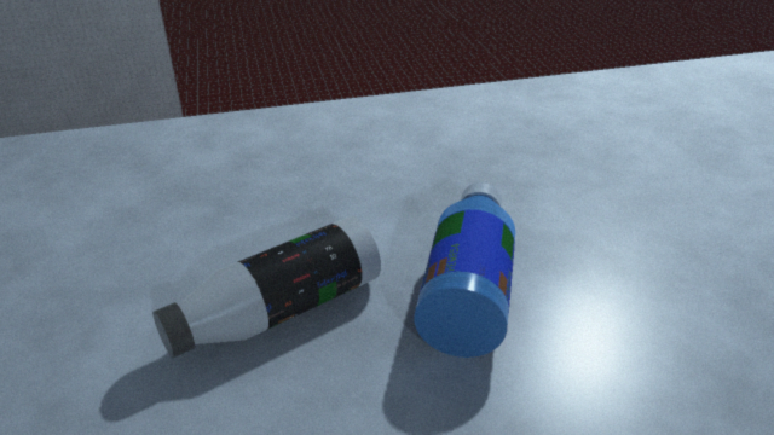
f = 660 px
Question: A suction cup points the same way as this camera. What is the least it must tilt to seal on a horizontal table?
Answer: About 55°.

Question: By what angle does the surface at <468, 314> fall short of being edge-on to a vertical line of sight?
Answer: About 0°.

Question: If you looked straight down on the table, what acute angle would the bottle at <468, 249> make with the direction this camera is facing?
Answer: About 13°.

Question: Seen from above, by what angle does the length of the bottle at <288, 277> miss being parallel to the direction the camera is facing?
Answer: About 55°.

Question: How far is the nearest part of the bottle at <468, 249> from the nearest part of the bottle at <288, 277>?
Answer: About 3.1 cm.

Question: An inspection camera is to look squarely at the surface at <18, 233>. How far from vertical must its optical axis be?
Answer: About 0°.

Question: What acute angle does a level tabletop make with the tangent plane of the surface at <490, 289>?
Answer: About 35°.

